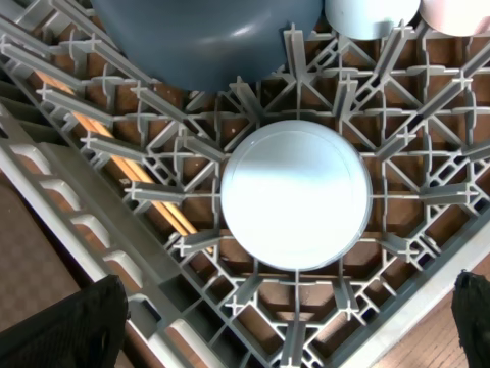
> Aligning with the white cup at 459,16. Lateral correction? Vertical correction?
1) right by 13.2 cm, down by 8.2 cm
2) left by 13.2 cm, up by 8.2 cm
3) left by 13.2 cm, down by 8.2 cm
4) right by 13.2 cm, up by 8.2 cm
4) right by 13.2 cm, up by 8.2 cm
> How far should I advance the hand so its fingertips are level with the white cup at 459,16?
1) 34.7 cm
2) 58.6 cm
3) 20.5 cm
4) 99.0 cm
3) 20.5 cm
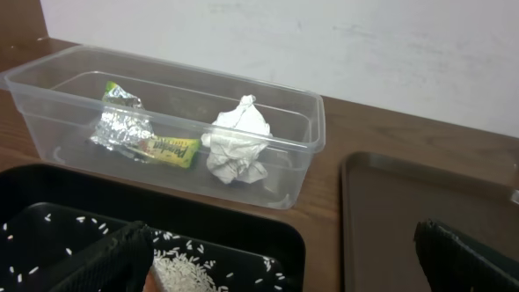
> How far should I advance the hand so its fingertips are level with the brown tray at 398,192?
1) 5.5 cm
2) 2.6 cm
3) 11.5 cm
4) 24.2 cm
4) 24.2 cm
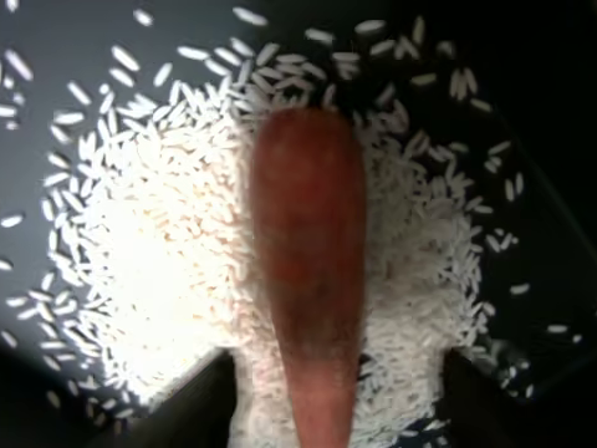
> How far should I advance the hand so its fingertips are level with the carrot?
0.7 cm
